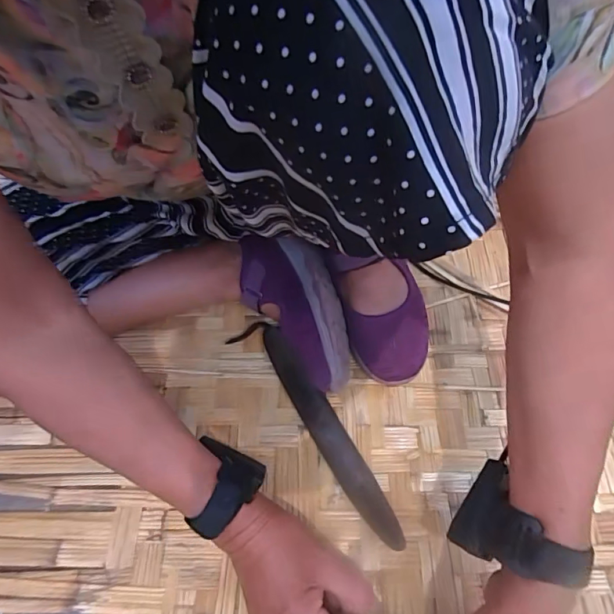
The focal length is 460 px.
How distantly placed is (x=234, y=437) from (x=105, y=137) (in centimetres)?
33.8

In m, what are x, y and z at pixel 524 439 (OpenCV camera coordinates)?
(0.144, 0.088, 0.306)

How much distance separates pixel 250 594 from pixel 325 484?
13.1 centimetres

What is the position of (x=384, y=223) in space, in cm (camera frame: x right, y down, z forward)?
(3.1, -3.3, 18.3)

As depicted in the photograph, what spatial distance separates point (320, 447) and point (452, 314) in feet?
0.75

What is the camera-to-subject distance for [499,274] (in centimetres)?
58.7

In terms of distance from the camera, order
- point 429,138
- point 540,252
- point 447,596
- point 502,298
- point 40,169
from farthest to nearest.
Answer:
point 502,298, point 447,596, point 540,252, point 40,169, point 429,138

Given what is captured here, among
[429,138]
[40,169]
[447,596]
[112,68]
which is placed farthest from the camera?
[447,596]

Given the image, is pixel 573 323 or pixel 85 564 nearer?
pixel 573 323

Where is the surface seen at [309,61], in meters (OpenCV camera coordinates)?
(0.001, -0.076, 0.143)

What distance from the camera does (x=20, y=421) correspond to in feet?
1.64

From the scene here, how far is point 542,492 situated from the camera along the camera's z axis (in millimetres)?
287

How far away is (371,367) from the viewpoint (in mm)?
506

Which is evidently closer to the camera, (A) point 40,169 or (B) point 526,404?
(A) point 40,169

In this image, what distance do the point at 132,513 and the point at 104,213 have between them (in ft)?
1.01

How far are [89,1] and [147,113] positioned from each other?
0.06 meters

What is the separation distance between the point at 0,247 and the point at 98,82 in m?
0.13

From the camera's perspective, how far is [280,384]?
0.52 metres

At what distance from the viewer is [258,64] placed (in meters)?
0.15

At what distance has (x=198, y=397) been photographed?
516 mm

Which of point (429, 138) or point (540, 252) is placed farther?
point (540, 252)

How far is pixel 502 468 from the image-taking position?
34.9 centimetres

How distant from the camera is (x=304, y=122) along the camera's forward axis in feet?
0.50
